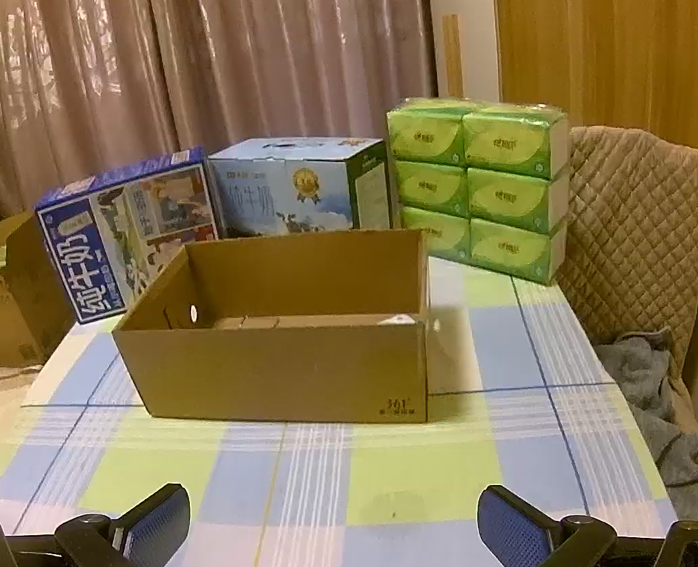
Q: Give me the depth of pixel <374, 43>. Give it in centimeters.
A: The camera is 153.6 centimeters from pixel <374, 43>.
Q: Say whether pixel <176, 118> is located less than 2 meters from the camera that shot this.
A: Yes.
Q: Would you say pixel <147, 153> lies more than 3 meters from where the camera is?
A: No.
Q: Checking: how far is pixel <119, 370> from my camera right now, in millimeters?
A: Roughly 667 millimeters from the viewpoint.
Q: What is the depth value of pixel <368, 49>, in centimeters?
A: I'd estimate 153.3 centimeters.
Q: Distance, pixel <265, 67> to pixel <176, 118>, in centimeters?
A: I get 34.3 centimeters.
